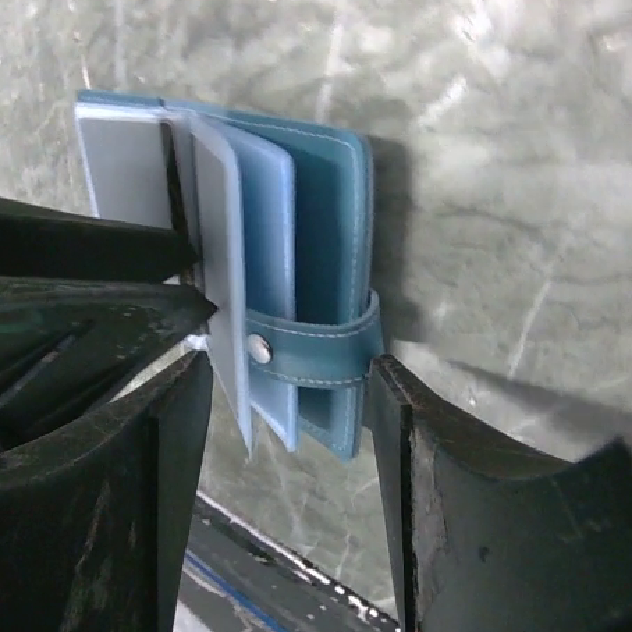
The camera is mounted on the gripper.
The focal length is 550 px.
Which direction and how far sideways to align the fingertips with the card holder seen at (274, 190)?

left by 6 millimeters

